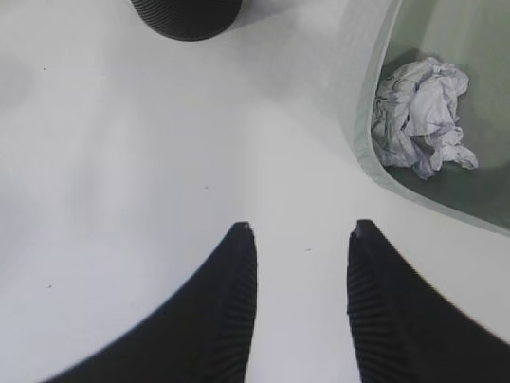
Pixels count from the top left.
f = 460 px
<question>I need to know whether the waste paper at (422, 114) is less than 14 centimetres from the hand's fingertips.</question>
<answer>no</answer>
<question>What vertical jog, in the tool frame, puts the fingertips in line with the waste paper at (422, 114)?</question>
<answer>down 3.3 centimetres</answer>
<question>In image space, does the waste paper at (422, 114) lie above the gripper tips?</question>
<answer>yes</answer>
